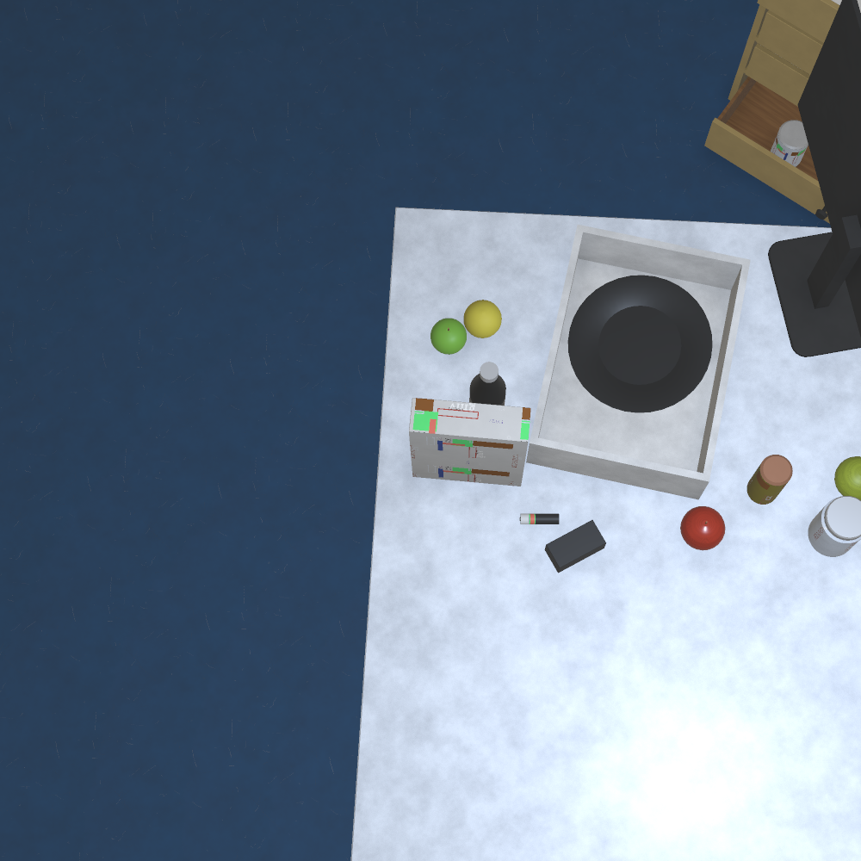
Input: depth from camera for the ball seen at 482,319
(in metres)
Output: roughly 2.82 m
Input: Estimate the true distance between the ball seen at 482,319 and the can seen at 770,479. (in metres)
Output: roughly 0.56 m
Input: depth from camera for the spot at pixel 133,707
(in metres)
Output: roughly 3.49 m
Input: distance between the spot at pixel 699,368 and the jar seen at 836,527, in metres?
Output: roughly 0.35 m
Input: Could you estimate how far the spot at pixel 588,406 is from the camera, in metres?
Output: roughly 2.84 m
Input: camera to the box seen at 468,441 distance pls
(in metres)
Output: roughly 2.57 m
Input: Give an estimate of the distance between the spot at pixel 675,139 and the box seen at 468,441. (in metres)
Output: roughly 1.56 m
Input: Estimate the distance between the camera and the can seen at 770,479. (in metres)
Output: roughly 2.66 m
